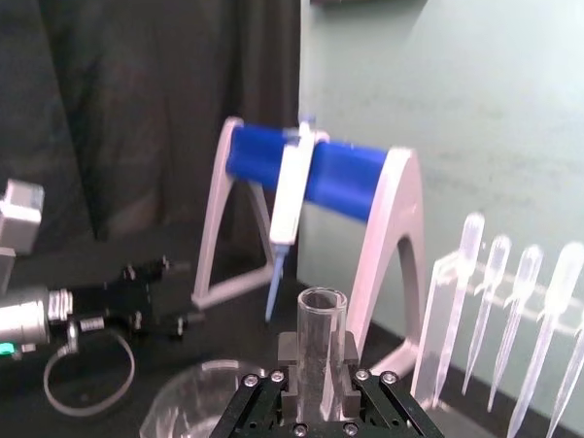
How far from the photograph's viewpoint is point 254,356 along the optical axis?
19.87 inches

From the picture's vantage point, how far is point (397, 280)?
90.6 cm

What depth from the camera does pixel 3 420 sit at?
0.394m

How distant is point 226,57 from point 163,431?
74.7 cm

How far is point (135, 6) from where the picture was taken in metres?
0.698

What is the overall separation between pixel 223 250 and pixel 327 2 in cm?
55.0

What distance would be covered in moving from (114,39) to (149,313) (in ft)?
1.811

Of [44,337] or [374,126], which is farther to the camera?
[374,126]

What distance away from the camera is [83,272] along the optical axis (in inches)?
27.13

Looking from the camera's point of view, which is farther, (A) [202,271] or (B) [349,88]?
(B) [349,88]

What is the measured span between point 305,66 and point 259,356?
2.255 ft

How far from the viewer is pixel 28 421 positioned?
392mm

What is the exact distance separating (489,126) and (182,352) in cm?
60.9

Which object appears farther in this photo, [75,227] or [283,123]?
[283,123]

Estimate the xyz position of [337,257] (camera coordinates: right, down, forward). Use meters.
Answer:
(0.123, 0.105, 1.032)

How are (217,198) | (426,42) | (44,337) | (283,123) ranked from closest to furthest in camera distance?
(44,337) → (217,198) → (426,42) → (283,123)

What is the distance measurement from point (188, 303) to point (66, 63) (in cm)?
47.0

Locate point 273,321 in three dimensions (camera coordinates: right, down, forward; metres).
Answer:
(-0.028, 0.155, 0.572)

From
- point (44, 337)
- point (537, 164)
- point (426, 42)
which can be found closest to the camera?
point (44, 337)

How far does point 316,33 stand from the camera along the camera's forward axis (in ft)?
2.832

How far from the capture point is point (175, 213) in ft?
2.960

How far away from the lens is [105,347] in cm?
49.9

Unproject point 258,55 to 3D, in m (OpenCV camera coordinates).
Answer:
(-0.073, -0.360, 0.842)
